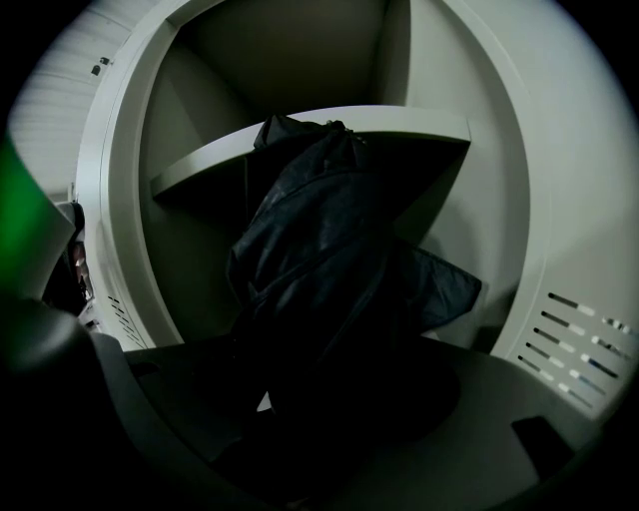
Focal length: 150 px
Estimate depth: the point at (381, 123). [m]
0.080 m.

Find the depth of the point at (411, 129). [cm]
7.9 cm.

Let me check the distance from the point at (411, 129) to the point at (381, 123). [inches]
0.9 in.

